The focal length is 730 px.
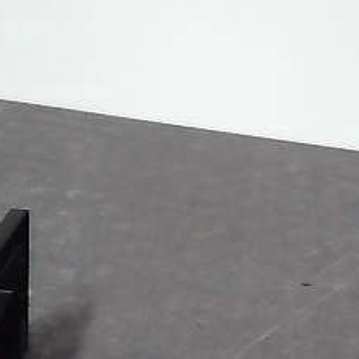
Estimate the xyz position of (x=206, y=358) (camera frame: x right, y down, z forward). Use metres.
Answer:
(0.014, 0.094, 0.380)

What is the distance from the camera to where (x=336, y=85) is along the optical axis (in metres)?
0.712

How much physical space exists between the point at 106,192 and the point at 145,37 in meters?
0.210

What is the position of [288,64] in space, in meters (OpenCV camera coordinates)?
(0.105, -0.111, 0.710)

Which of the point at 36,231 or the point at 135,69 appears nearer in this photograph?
the point at 36,231

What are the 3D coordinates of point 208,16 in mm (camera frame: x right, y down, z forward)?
(28, -151, 704)

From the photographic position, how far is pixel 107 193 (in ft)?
1.844

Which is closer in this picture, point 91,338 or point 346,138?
point 91,338

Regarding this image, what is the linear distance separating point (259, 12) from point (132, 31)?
12.1cm

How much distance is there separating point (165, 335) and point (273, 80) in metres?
0.382

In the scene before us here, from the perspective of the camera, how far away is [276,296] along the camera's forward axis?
0.446 m

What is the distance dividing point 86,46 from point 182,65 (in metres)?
0.092

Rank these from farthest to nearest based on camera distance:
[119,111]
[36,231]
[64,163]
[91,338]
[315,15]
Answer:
[119,111], [315,15], [64,163], [36,231], [91,338]

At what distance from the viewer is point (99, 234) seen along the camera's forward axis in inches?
19.64

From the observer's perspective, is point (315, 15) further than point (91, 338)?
Yes

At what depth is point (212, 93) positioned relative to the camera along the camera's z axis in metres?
0.728

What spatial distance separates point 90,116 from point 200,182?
0.176 m

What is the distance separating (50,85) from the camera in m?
0.743

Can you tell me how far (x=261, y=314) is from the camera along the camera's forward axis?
425 mm

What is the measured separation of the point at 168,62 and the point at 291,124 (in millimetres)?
134

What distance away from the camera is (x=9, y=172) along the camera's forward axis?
0.581 m

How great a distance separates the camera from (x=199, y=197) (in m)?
0.578

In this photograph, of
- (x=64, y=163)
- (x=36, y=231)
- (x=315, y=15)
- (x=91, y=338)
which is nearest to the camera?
(x=91, y=338)
